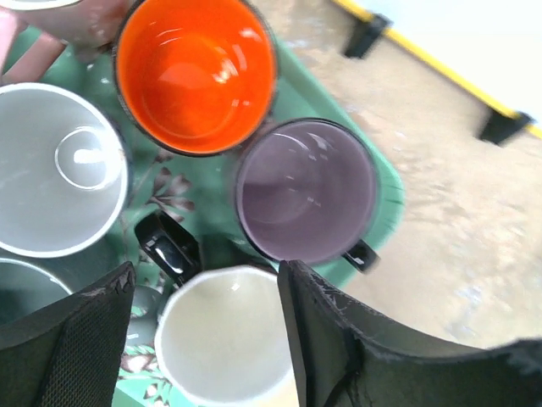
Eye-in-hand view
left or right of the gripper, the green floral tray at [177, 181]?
left
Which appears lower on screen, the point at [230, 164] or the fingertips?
the fingertips
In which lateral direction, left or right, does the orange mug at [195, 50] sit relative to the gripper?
left
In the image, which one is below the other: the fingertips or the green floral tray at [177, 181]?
the fingertips
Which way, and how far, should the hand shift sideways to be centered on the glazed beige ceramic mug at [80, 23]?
left: 6.6 cm
